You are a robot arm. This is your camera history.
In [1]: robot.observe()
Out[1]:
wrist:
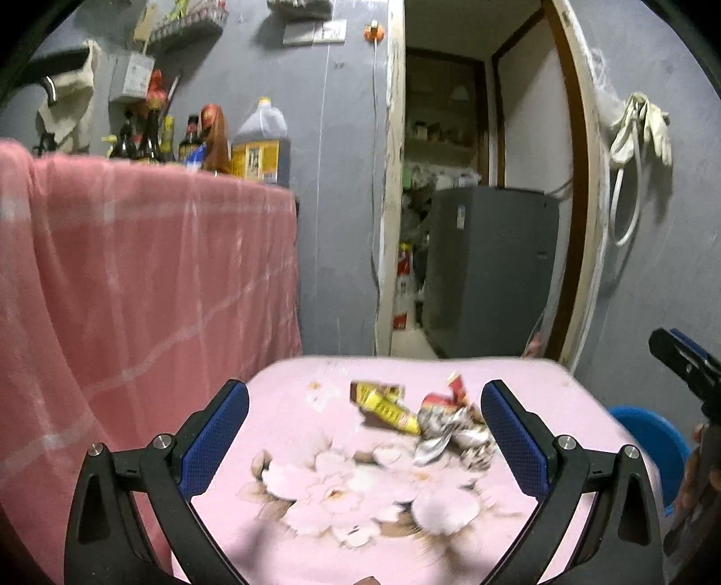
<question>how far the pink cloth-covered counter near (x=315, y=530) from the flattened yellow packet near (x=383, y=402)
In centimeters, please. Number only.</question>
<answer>13.4</answer>
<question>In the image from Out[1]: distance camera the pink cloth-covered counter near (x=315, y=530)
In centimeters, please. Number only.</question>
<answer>13.5</answer>
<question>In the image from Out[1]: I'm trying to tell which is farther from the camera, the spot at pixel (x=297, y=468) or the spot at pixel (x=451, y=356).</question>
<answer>spot at pixel (x=451, y=356)</answer>
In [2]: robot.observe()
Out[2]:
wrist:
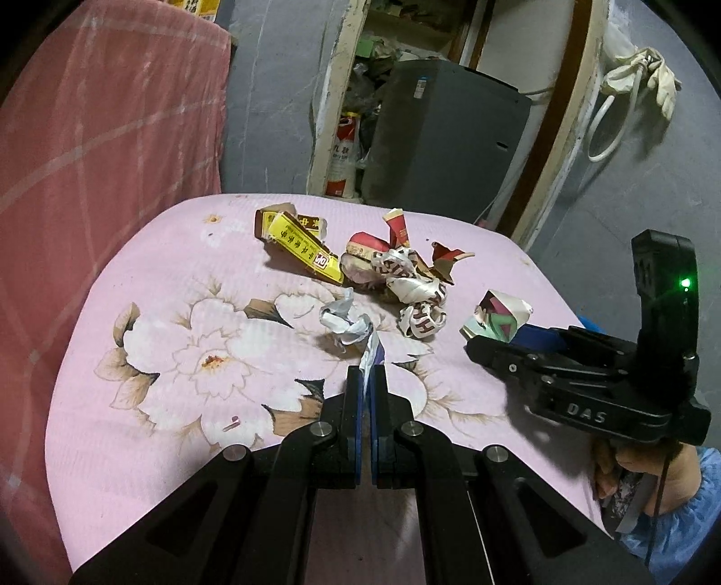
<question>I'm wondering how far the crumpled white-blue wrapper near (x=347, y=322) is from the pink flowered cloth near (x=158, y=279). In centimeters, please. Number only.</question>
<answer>13.4</answer>
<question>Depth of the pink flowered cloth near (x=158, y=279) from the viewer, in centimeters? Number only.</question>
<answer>14.9</answer>
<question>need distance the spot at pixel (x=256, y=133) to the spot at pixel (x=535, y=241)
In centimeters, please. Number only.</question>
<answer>93.4</answer>
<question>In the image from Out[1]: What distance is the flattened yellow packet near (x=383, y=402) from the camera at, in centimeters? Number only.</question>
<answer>24.5</answer>
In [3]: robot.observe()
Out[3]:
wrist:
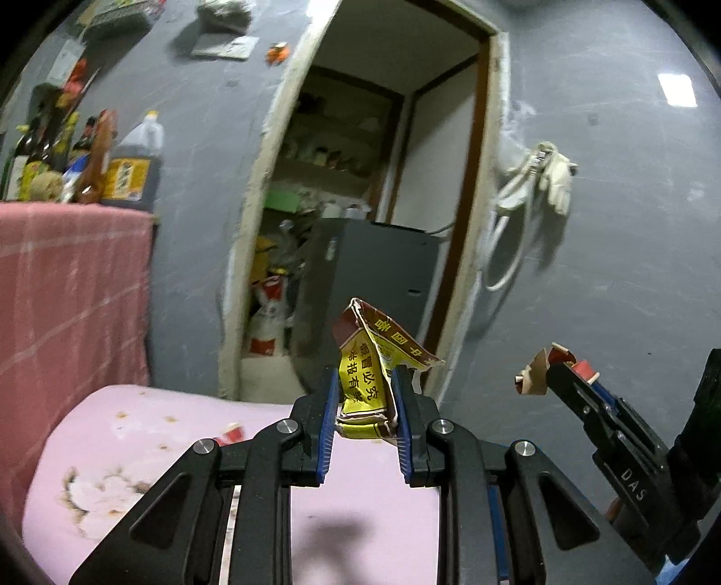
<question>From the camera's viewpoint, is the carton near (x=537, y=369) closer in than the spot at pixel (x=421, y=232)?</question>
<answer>Yep</answer>
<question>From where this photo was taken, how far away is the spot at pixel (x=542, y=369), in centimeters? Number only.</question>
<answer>15.2</answer>
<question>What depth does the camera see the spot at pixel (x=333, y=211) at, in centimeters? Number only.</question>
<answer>187.9</answer>
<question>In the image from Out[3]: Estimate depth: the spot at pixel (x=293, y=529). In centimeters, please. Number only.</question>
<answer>18.2</answer>
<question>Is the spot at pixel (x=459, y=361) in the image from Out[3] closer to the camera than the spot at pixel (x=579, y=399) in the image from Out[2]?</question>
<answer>Nope</answer>
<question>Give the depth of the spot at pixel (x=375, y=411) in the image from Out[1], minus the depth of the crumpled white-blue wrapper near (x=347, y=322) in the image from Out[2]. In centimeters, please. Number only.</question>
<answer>10.8</answer>
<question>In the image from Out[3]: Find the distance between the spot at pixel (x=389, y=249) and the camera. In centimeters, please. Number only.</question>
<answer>116.0</answer>
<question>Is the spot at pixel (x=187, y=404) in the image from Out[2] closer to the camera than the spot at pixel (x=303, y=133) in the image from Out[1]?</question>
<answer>Yep</answer>
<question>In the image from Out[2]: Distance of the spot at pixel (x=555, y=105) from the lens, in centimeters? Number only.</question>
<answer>56.0</answer>
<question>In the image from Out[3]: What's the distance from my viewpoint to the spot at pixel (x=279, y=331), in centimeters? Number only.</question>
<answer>162.1</answer>
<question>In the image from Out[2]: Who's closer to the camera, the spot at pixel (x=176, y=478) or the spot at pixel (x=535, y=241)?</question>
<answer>spot at pixel (x=176, y=478)</answer>
